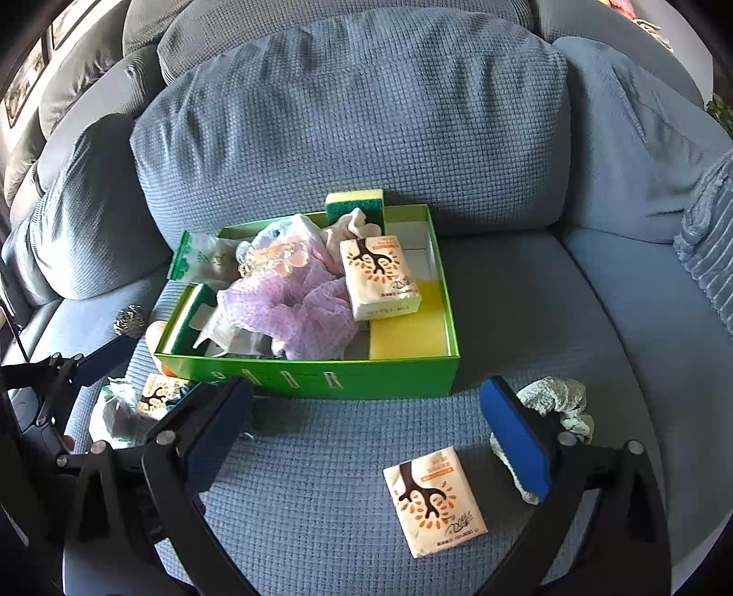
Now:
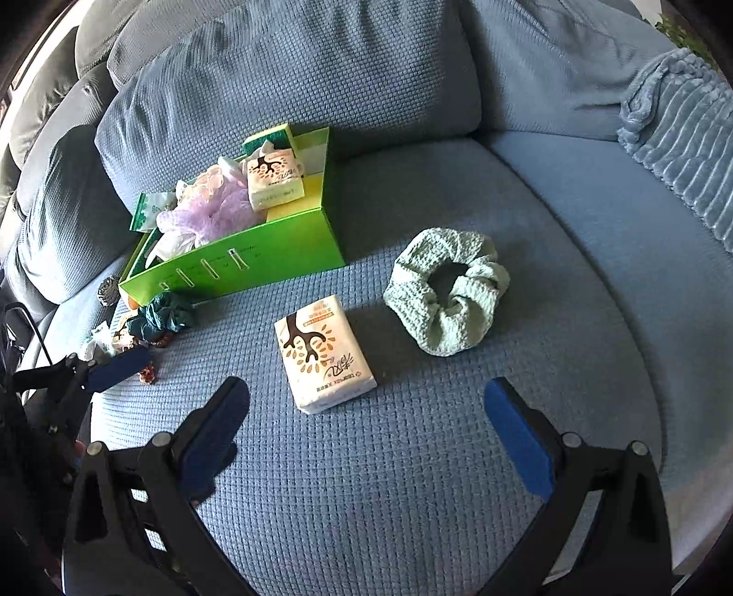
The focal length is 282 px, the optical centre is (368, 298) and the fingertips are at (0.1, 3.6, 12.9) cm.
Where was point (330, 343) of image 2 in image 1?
[450, 501]
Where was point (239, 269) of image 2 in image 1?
[329, 386]
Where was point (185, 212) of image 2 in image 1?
[259, 299]
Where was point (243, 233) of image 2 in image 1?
[352, 362]
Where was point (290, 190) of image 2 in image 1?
[405, 307]
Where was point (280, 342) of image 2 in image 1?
[392, 491]
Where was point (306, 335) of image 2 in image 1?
[426, 491]
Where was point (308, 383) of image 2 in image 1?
[427, 537]
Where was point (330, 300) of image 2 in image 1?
[448, 454]
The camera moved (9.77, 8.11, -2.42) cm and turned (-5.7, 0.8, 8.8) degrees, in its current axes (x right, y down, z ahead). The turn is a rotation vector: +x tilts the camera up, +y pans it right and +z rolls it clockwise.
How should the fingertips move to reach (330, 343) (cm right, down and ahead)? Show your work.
Match in image 1: (450, 501)
Lens distortion: too large to triangulate
Depth by eye ≈ 18.4 cm
Right of the camera = (x - centre x) × depth / focal length = (330 - 368) × 18.4 / 282 = -2.5 cm
Down from the camera = (y - centre y) × depth / focal length = (343 - 298) × 18.4 / 282 = 2.9 cm
Offset = (right, down, depth) - fingertips = (-2.5, 2.9, 18.4) - (0.1, 3.6, 12.9) = (-2.6, -0.7, 5.5) cm
Between the fingers? no
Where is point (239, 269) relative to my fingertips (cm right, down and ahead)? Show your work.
Match in image 1: (329, 386)
Lens distortion: too large to triangulate
Depth by eye ≈ 24.8 cm
Right of the camera ≈ -12.3 cm
Down from the camera ≈ -2.8 cm
Offset = (right, down, depth) - fingertips = (-12.3, -2.8, 24.8) - (0.1, 3.6, 12.9) = (-12.4, -6.4, 11.9) cm
Between the fingers? no
